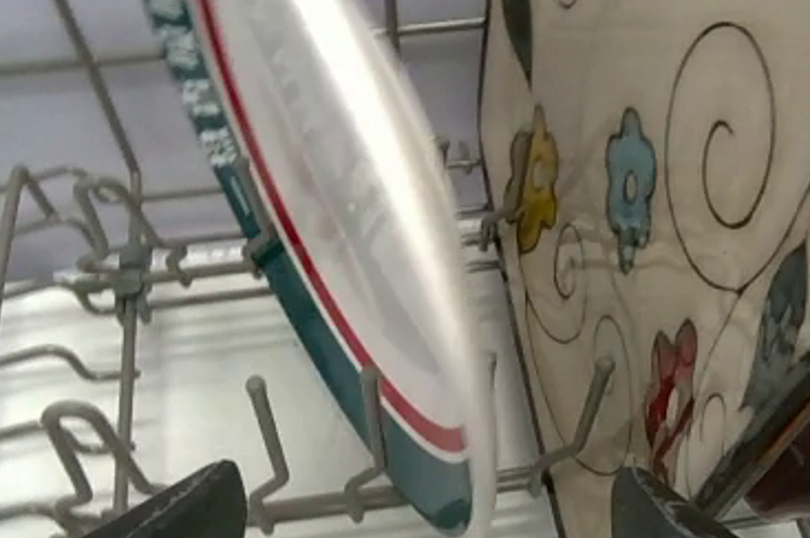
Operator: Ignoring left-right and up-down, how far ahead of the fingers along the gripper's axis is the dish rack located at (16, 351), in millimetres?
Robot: approximately 138 mm
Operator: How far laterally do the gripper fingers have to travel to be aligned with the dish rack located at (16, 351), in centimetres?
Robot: left: 16.6 cm
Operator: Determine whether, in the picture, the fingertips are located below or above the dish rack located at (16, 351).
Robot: below
